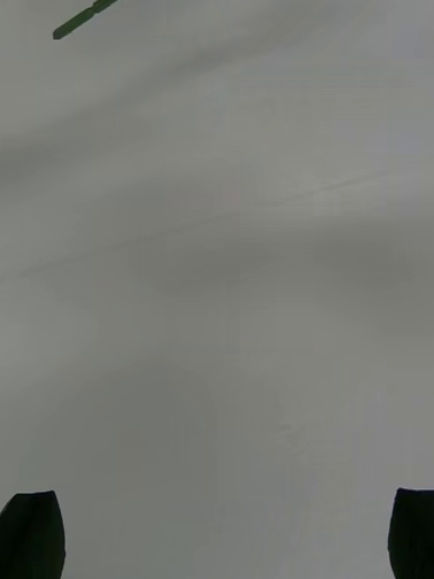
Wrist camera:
Quick one: depth of the spot at pixel x=88, y=538? Answer in a sentence.
The scene depth at the spot at pixel x=88, y=538 is 309 mm.

Kindly provide the distance between the spot at pixel x=249, y=206 and the spot at pixel x=358, y=375. Answer in a sentence.
In the real scene, the spot at pixel x=249, y=206 and the spot at pixel x=358, y=375 are separated by 164 mm, point to point.

Can you see whether the spot at pixel x=181, y=219 or the spot at pixel x=304, y=471 is farther from the camera? Answer in a sentence.
Comparing how far the spot at pixel x=181, y=219 and the spot at pixel x=304, y=471 are from the camera, the farther is the spot at pixel x=181, y=219.

I'd like the distance from the camera to the spot at pixel x=301, y=166. Answer in a sentence.
The z-distance from the camera to the spot at pixel x=301, y=166 is 393 mm.

What distance separates the spot at pixel x=249, y=206 from the camera? Answer in a sentence.
The distance between the lens and the spot at pixel x=249, y=206 is 385 mm.

